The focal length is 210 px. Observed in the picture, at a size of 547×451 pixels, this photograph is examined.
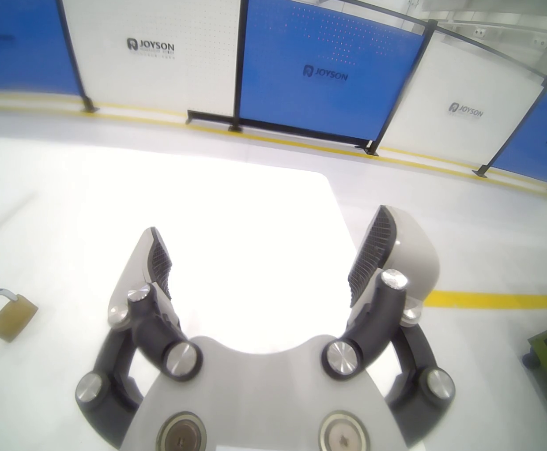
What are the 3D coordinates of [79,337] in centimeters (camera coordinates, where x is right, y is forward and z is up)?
(-21.7, 22.2, -12.6)

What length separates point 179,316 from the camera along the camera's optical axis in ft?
0.848

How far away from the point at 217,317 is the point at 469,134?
3.082 m

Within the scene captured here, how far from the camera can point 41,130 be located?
158.3 centimetres

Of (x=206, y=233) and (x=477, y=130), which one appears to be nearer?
(x=206, y=233)

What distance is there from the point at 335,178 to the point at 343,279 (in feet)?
5.300

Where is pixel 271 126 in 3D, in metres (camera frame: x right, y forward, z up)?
(-0.027, 2.085, 0.995)

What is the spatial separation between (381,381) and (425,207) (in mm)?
1941

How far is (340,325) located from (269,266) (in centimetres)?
12.5

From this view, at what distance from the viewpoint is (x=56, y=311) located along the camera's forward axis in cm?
23.4

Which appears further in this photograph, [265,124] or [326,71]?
[265,124]

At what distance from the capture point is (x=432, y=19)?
1.520 metres

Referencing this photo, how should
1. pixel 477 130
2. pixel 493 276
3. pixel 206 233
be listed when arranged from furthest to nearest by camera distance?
pixel 477 130
pixel 493 276
pixel 206 233

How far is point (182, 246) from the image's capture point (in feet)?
1.079

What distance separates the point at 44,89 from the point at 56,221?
270.7cm

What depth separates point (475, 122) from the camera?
204.4cm

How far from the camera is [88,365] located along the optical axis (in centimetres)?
20.7

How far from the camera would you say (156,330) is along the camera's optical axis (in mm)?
72

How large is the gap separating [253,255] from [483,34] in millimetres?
2739

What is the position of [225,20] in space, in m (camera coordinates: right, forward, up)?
(-0.369, 1.488, 1.587)

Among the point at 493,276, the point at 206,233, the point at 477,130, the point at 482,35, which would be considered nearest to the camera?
the point at 206,233

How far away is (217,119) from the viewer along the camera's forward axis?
203.4 cm

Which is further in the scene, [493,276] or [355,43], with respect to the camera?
[355,43]
